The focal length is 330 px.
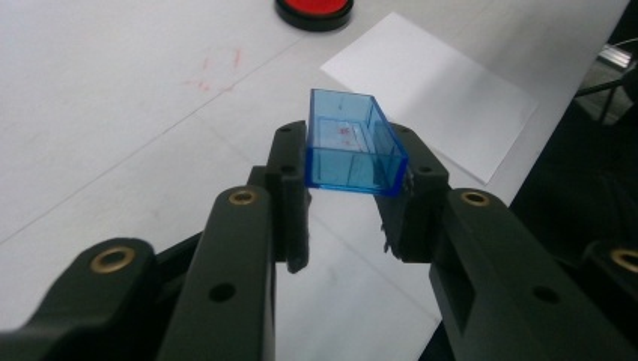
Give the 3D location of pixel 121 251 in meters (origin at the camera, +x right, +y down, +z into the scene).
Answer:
(-0.038, 0.014, 0.062)

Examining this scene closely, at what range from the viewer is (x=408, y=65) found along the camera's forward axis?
10.49 inches

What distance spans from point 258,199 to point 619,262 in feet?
0.245

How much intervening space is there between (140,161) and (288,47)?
141 mm

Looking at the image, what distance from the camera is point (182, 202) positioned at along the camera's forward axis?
0.626 feet

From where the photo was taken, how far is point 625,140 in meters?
0.300

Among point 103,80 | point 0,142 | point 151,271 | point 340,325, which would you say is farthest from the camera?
point 103,80

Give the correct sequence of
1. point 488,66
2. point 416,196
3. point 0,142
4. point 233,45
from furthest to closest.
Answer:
point 488,66 → point 233,45 → point 0,142 → point 416,196

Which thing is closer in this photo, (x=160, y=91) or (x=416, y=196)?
(x=416, y=196)

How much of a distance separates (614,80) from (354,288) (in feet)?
4.907

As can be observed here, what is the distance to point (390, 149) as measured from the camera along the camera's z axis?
88mm

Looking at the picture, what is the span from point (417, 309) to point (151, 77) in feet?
0.760

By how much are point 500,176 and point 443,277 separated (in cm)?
17.3

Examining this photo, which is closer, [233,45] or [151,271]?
[151,271]

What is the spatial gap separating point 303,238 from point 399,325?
114mm

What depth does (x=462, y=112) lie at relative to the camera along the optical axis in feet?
0.816

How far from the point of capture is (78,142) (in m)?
0.202

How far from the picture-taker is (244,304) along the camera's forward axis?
0.167ft

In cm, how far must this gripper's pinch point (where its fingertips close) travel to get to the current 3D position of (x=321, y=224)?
9.1

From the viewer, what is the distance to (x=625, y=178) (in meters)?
0.245

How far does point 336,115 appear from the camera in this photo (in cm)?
10.4

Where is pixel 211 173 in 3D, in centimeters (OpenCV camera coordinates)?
(-6.6, -0.4, 20.1)

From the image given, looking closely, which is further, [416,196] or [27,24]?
[27,24]

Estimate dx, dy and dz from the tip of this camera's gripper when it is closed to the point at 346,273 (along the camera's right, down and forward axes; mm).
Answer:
(11, 56, 74)

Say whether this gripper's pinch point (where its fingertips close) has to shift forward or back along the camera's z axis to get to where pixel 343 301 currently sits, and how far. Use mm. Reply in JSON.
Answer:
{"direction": "forward", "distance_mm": 67}

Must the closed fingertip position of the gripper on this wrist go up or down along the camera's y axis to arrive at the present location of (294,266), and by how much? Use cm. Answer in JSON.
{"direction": "down", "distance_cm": 2.9}

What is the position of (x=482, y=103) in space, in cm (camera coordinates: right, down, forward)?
(12.8, -6.1, 25.6)
